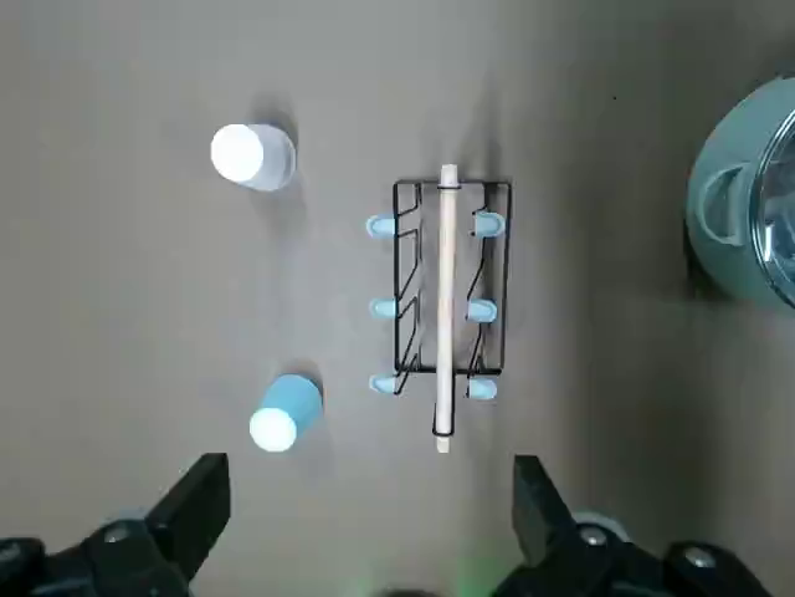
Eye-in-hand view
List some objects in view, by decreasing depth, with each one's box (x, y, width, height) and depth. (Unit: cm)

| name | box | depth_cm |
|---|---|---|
| black wire cup rack | [368, 179, 145, 220] | 58.8 |
| blue cup | [250, 374, 73, 79] | 56.5 |
| white cup | [211, 124, 86, 68] | 48.8 |

